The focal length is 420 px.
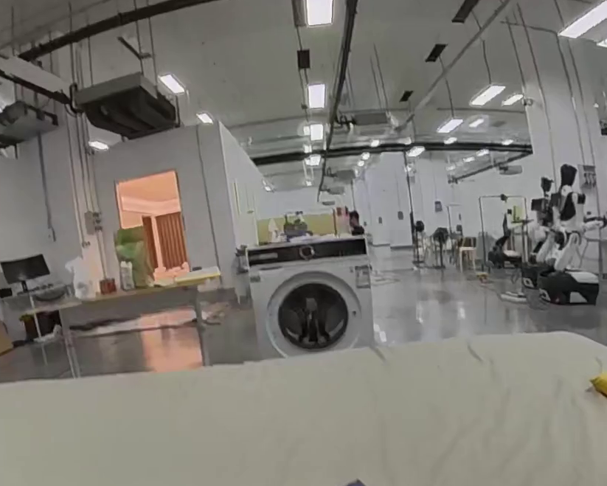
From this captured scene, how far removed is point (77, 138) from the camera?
6.397 meters

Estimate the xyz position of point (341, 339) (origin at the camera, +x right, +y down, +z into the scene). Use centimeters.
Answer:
(19.1, 47.1, 204.4)

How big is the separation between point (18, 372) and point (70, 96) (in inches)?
174.53

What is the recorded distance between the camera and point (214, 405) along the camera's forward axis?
70.3cm

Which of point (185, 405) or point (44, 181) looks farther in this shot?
point (44, 181)

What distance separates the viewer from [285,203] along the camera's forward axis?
824.2cm

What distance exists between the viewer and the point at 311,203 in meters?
8.208

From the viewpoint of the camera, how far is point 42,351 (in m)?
4.433

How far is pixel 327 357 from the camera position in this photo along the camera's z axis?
95.3 cm

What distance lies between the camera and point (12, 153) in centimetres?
599.1

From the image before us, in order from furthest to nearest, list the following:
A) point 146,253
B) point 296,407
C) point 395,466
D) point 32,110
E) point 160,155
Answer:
point 160,155 > point 32,110 > point 146,253 > point 296,407 > point 395,466

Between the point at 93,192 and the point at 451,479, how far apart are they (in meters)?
7.434

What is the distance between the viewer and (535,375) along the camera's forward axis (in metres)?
0.701

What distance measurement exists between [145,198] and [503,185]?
6753 mm

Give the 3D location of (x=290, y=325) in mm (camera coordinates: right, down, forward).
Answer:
(-65, 414, 2090)

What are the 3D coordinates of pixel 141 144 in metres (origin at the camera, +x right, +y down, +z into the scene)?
(-2.682, -1.820, 6.908)

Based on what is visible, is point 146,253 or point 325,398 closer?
point 325,398

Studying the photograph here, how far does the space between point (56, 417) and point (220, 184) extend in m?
6.411

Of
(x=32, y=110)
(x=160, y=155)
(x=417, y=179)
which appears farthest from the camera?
(x=417, y=179)

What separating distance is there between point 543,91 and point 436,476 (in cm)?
760.1

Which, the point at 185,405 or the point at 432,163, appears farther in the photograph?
the point at 432,163

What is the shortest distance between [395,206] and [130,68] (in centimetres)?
599.4

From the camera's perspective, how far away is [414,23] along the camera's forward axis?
314.78 inches
